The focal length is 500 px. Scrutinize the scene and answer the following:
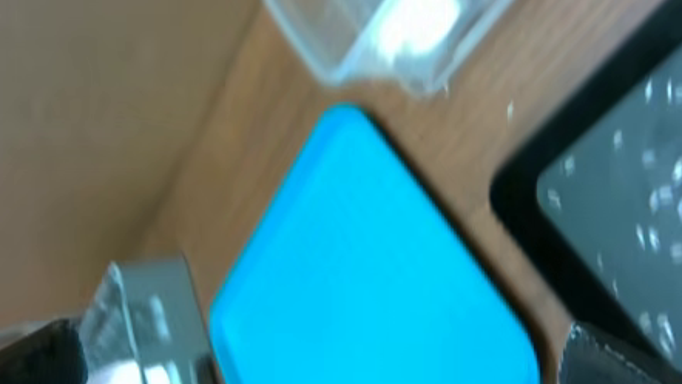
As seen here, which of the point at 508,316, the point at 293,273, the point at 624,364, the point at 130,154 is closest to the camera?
the point at 624,364

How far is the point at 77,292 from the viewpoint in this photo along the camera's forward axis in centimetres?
99.9

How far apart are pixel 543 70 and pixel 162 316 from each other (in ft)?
1.991

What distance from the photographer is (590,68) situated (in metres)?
0.315

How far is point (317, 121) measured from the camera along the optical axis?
52.6 centimetres

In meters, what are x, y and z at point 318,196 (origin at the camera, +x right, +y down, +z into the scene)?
(-0.024, 0.004, 0.523)

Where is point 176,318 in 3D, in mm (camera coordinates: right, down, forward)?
(-239, 183, 727)

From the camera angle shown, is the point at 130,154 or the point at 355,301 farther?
the point at 130,154

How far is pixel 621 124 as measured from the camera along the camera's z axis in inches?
11.83

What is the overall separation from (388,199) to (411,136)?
0.198 feet

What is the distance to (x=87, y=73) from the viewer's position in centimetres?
56.9

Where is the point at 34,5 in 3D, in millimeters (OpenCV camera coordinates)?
(-307, -187, 476)

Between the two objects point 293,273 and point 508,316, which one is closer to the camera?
point 508,316

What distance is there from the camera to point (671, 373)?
7.4 cm

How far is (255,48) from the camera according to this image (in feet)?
2.019

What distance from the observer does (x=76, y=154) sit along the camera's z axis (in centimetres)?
67.1

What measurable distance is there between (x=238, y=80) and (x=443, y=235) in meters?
0.376

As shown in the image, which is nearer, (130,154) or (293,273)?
(293,273)

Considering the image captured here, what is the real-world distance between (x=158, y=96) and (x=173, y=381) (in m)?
0.385

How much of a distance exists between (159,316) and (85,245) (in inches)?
10.05

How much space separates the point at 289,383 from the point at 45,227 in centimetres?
47.9

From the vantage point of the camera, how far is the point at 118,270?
0.723 meters

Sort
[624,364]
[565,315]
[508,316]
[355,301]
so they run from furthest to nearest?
[355,301] > [508,316] > [565,315] > [624,364]
